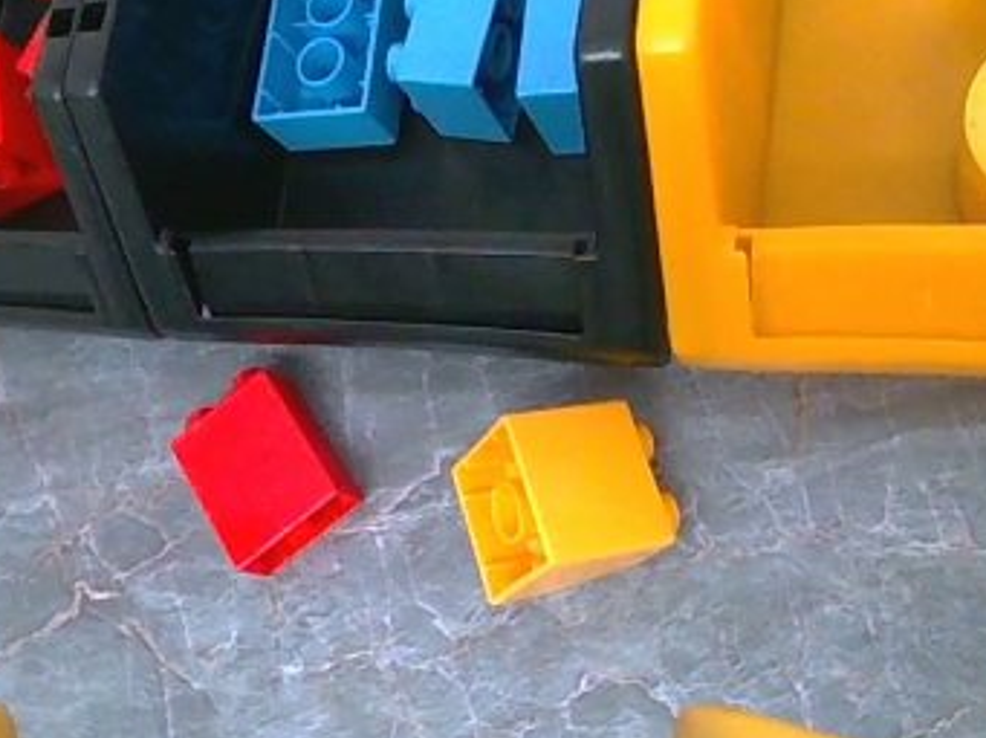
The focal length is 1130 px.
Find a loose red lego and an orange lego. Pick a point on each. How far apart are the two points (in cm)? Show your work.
Loose red lego: at (264, 470), depth ≈ 26.7 cm
Orange lego: at (565, 499), depth ≈ 22.1 cm
Offset across the image ≈ 6.2 cm
Depth offset = 26.7 - 22.1 = 4.6 cm
Straight-line distance = sqrt(offset across the image^2 + depth offset^2) = sqrt(6.2^2 + 4.6^2) = 7.7 cm
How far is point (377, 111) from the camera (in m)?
0.271
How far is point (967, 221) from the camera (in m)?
0.222
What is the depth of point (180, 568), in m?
0.288
